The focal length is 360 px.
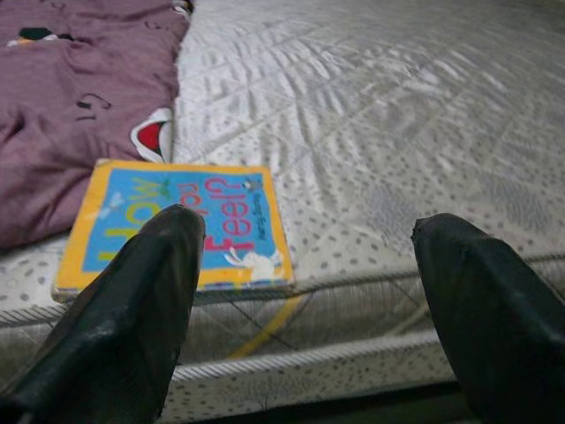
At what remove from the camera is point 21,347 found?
0.902 feet

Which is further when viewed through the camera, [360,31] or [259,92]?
[360,31]

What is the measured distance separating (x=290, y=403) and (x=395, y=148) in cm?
34.6

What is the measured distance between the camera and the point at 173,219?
0.086 metres

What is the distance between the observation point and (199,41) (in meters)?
0.757

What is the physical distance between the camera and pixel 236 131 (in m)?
0.503

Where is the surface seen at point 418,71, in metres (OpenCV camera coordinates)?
(0.263, -0.269, 0.703)

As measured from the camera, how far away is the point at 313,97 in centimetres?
59.0

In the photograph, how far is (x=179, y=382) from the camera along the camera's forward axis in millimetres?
321

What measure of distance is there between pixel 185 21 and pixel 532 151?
2.447 ft

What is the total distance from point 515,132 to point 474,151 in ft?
0.351

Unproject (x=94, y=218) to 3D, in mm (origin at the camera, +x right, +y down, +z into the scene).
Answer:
(-174, 9, 324)

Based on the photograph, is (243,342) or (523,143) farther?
(523,143)

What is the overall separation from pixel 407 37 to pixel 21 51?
805 mm

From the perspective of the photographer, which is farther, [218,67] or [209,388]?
[218,67]

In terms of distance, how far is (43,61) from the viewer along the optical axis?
589 mm

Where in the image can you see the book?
(237, 219)

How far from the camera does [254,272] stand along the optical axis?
0.312 metres
